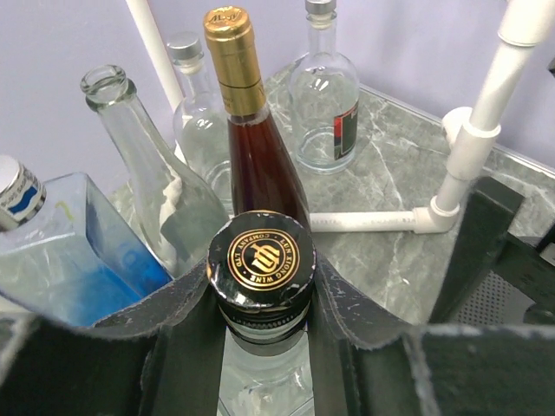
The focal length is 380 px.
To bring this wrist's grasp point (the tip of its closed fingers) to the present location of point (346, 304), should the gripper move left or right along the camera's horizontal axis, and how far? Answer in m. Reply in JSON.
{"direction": "right", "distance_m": 0.019}

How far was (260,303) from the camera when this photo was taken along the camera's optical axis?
100mm

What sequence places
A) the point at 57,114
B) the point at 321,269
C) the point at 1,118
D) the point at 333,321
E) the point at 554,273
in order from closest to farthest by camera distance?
the point at 333,321, the point at 321,269, the point at 554,273, the point at 1,118, the point at 57,114

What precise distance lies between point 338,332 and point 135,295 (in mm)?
212

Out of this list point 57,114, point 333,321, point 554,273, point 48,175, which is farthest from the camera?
point 48,175

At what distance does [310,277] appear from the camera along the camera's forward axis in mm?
105

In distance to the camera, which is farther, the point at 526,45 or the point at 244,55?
the point at 526,45

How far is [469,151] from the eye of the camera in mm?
353

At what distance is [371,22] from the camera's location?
620 millimetres

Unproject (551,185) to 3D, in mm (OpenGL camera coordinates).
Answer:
(375, 30, -499)

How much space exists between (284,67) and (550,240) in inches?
24.92

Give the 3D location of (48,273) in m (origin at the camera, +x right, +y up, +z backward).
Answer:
(-0.126, -0.036, -0.208)

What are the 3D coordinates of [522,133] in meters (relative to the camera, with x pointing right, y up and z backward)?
(0.371, 0.112, -0.554)

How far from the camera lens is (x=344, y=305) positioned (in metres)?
0.087

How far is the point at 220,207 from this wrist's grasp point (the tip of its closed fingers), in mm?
228

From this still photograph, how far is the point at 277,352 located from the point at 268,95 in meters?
0.615

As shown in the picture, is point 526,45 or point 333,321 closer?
point 333,321

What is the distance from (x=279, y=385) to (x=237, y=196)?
20.2cm

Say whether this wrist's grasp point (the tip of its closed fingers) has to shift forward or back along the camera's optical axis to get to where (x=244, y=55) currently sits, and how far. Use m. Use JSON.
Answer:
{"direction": "forward", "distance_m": 0.077}

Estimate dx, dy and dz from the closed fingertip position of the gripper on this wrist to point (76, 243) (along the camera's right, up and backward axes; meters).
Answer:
(-0.105, -0.001, -0.053)

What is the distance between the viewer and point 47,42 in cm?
43.1

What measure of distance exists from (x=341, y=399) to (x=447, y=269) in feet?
0.526

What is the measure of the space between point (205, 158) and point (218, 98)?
0.266 feet

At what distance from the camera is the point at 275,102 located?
0.673 m

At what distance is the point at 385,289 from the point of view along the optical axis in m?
0.443

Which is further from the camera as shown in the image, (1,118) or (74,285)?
(1,118)

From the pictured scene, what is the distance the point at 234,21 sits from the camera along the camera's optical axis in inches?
8.47
